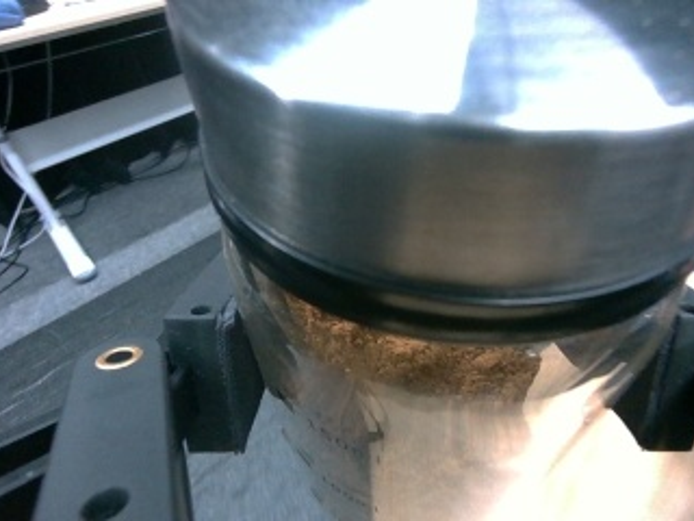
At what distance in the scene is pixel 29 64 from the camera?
1.776 meters

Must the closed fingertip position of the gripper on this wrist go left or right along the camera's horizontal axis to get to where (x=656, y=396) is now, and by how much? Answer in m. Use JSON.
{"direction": "right", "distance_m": 0.034}

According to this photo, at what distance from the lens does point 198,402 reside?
82mm

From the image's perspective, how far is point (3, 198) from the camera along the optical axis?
6.700ft

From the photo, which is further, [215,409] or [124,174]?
[124,174]

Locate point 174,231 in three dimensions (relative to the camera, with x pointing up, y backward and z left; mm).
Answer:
(123, -2044, 721)

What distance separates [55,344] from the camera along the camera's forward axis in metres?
1.638

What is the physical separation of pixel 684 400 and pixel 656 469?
316 millimetres

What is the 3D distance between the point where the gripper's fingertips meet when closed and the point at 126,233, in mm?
2149

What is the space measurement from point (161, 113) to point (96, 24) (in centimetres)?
62.2

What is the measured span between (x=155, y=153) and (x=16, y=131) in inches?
24.77

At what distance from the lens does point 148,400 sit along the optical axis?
6.8cm

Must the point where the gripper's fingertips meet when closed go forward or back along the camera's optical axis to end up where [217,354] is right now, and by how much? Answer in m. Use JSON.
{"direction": "back", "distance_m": 0.034}

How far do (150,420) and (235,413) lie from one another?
0.019m

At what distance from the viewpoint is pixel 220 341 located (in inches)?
3.09

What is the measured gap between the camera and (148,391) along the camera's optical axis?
7.0cm

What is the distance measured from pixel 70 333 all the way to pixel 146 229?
55.5 cm

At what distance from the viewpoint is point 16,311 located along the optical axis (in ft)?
5.753

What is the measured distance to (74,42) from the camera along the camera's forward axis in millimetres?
1831

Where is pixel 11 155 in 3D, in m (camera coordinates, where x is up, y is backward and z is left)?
(0.381, -1.793, 1.207)

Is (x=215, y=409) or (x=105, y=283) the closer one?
(x=215, y=409)

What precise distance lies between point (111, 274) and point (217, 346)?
1.967 metres

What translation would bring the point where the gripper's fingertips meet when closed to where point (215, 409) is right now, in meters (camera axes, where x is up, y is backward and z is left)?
(-0.018, 0.030, 0.041)

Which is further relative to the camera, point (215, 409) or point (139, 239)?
point (139, 239)

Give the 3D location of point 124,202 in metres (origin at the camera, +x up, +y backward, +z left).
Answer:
(0.263, -2.234, 1.011)
